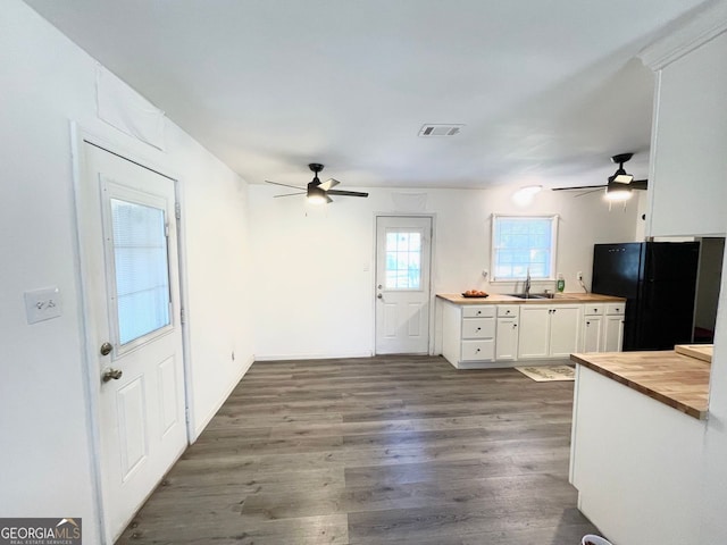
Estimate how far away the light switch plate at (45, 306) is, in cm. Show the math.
Opposite edges: (24, 306), (61, 306)
Physical size ≈ 14.6 cm
Apparent size = 61 - 24 = 37 px
Focal length ≈ 300 px
Distance from the camera = focal length × physical size / apparent size = 300 × 14.6 / 37 = 118.4 cm
